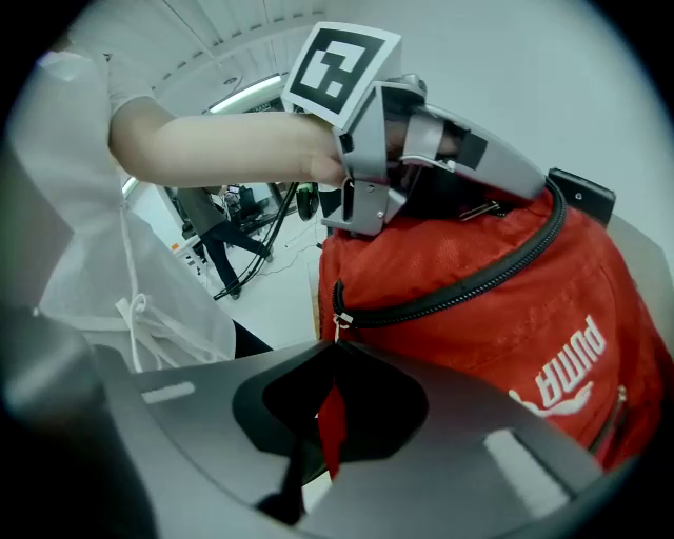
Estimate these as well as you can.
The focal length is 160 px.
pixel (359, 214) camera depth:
13.2 centimeters
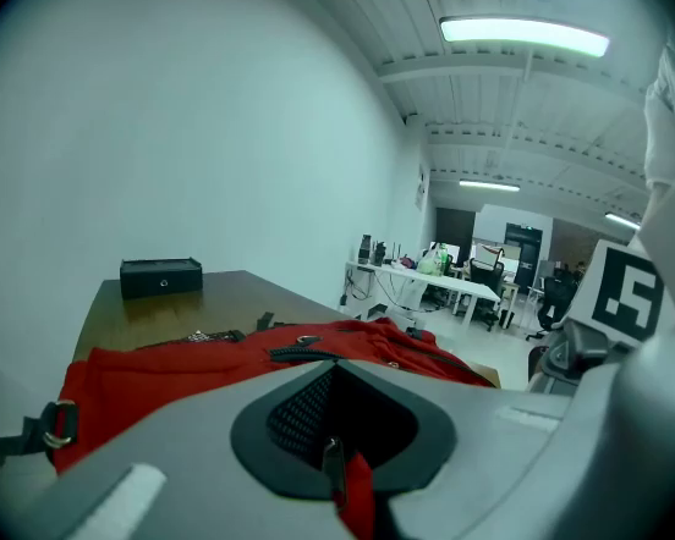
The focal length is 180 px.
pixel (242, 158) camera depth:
68.2 centimeters
